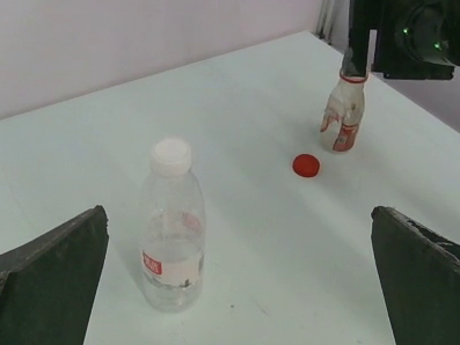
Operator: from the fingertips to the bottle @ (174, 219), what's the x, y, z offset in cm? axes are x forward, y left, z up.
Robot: (25.0, 5.9, -3.0)
